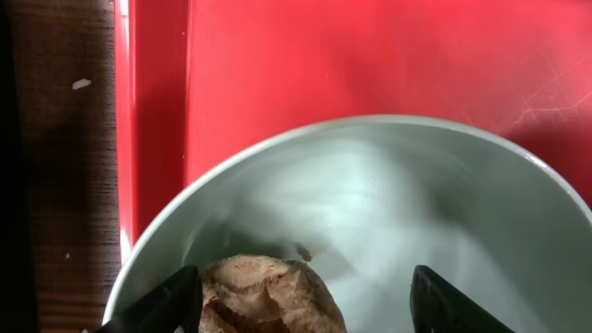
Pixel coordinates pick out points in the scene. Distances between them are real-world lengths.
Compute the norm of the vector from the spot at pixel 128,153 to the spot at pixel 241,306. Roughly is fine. Approximately 5 cm.
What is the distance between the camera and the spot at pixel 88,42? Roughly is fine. Depth: 11 cm.
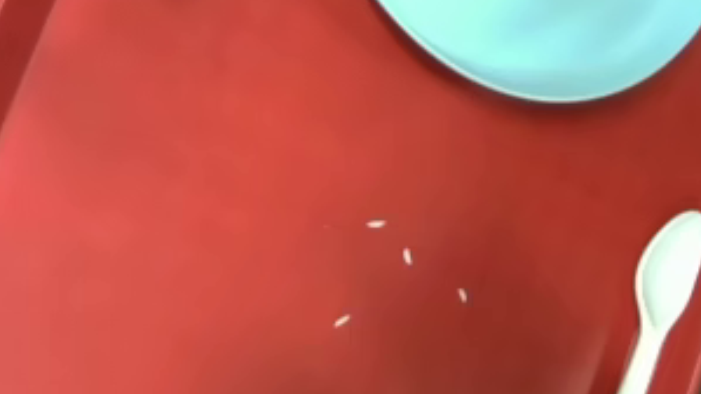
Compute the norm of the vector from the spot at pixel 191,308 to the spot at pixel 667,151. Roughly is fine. Approximately 21 cm.
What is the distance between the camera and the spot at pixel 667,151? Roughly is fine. Depth: 32 cm.
